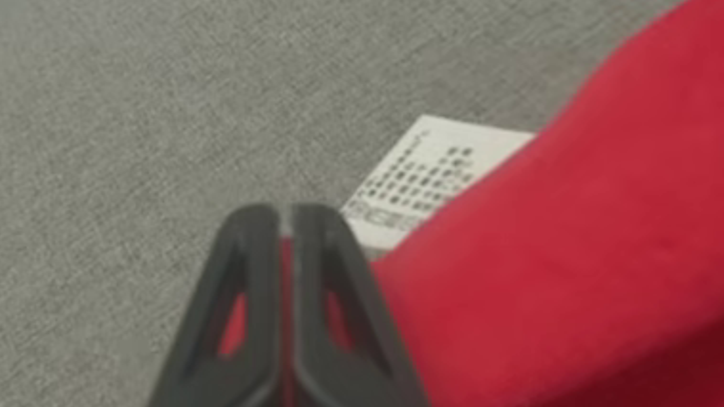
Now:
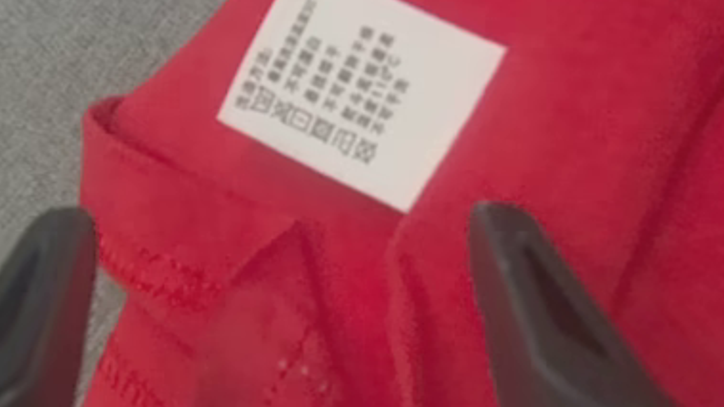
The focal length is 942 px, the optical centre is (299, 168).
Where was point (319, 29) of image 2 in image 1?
moved
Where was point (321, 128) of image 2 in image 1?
moved
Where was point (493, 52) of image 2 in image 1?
moved
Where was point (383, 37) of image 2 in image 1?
moved
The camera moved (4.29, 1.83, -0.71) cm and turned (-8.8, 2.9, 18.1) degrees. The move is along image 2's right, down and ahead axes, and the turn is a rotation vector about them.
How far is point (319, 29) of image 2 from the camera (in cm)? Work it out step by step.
In image 1: it moved, so can't triangulate
Depth by eye ≈ 12.6 cm
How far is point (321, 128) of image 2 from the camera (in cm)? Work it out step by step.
In image 1: it moved, so can't triangulate
Depth by eye ≈ 12.4 cm
